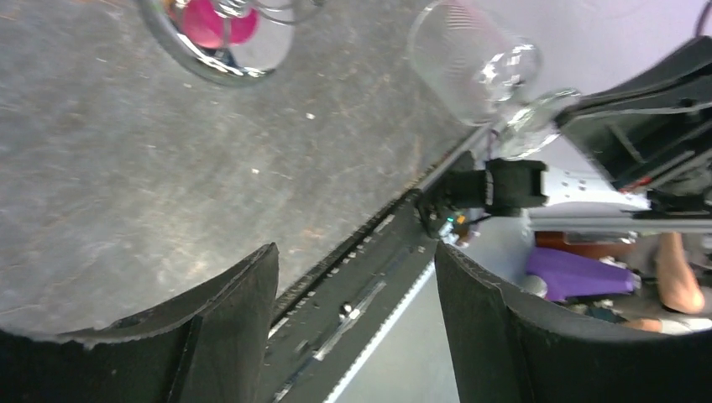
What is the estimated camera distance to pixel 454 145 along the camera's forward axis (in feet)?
2.138

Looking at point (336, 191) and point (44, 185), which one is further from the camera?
point (336, 191)

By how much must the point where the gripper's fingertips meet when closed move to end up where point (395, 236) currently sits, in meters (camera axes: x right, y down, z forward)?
(0.050, 0.029, 0.365)

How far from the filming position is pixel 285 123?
390 mm

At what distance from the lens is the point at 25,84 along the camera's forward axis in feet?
0.792

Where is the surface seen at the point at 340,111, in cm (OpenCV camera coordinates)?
(-2.7, -11.4, 45.1)

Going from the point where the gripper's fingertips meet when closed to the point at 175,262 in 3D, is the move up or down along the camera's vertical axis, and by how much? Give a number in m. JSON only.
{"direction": "down", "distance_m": 0.032}

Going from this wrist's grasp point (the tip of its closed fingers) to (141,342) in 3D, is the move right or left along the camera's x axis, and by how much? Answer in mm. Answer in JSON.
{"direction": "left", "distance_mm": 31}

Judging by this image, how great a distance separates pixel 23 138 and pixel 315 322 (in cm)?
29.8

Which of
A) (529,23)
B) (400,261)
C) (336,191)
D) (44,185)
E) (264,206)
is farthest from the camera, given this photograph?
(529,23)

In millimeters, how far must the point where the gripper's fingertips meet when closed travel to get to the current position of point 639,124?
224

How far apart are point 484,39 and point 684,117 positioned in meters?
0.146

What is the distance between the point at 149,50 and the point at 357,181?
0.259 metres

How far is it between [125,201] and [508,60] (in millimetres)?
295

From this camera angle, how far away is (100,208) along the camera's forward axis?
0.881 ft

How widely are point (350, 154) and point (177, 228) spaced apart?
225 mm

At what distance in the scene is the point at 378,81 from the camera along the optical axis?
0.505 metres

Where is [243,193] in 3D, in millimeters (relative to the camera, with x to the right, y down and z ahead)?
(-115, -9, 352)

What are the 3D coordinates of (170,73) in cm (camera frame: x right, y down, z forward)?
(-16.3, -11.1, 30.8)

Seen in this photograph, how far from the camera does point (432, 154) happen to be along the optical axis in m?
0.598

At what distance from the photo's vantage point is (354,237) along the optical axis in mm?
462

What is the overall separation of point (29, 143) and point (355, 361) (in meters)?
0.378

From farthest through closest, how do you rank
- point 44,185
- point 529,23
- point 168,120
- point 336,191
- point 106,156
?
point 529,23
point 336,191
point 168,120
point 106,156
point 44,185

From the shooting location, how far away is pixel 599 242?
836 millimetres

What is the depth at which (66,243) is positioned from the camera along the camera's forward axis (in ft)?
0.831

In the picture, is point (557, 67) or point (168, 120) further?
point (557, 67)
